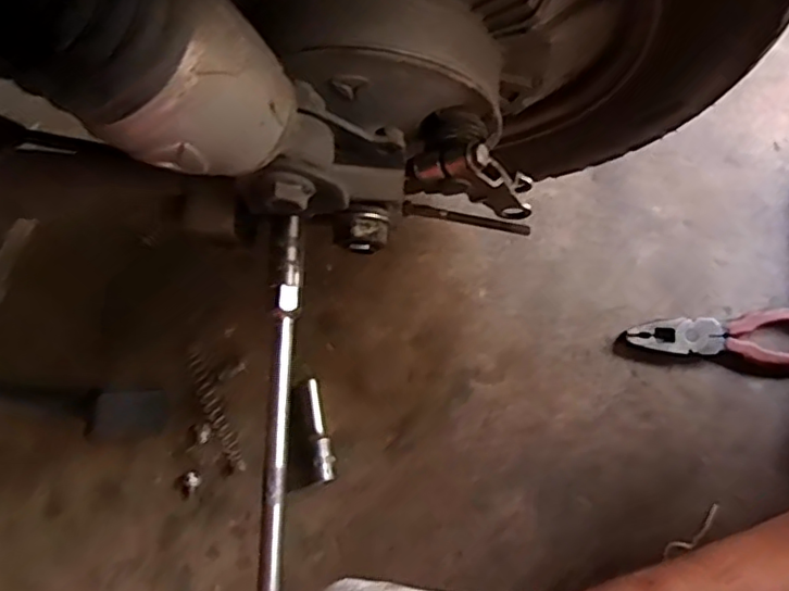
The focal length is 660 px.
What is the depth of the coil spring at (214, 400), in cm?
49.7
